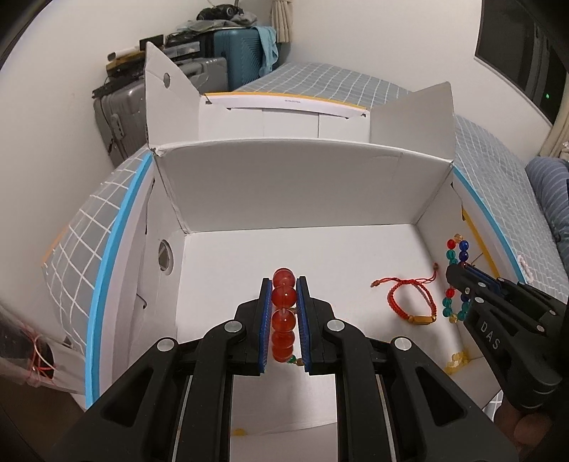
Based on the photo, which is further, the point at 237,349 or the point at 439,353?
the point at 439,353

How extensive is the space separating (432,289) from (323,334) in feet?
0.775

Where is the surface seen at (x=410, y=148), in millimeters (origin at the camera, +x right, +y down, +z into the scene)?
(200, -134, 282)

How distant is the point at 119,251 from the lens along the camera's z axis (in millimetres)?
104

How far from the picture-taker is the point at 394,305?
0.211m

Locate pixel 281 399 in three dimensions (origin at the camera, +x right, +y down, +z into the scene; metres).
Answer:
(-0.001, 0.146, 0.152)

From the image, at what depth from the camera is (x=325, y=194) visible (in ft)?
0.743

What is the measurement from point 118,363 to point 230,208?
180mm

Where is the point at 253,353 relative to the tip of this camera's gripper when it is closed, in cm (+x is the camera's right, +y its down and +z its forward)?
(-1.0, 0.6, -6.5)

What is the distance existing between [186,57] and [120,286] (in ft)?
2.606

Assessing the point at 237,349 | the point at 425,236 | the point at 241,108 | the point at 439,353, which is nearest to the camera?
the point at 237,349

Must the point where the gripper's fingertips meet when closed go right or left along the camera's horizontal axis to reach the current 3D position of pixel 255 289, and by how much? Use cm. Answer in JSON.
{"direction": "left", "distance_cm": 2.8}

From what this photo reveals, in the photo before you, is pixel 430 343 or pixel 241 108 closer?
pixel 430 343

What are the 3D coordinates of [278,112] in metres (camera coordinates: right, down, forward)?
(-0.008, -0.225, 0.362)

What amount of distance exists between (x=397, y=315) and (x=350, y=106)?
15.50 inches

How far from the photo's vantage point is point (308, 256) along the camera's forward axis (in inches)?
9.65

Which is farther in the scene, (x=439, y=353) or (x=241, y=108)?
(x=241, y=108)

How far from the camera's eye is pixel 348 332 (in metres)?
0.070

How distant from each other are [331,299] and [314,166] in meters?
0.134

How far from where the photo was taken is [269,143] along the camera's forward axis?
6.73 inches

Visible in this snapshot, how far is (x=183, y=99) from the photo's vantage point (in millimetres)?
236

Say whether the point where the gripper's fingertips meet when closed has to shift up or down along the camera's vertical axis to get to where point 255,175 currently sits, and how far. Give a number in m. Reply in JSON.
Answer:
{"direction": "up", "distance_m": 0.089}

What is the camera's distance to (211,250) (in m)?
0.238

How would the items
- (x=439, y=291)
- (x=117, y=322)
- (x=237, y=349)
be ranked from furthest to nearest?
(x=439, y=291)
(x=117, y=322)
(x=237, y=349)

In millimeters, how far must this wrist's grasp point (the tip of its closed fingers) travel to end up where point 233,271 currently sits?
109

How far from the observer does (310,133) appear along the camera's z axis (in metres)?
0.382

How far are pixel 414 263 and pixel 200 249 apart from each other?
26.8 centimetres
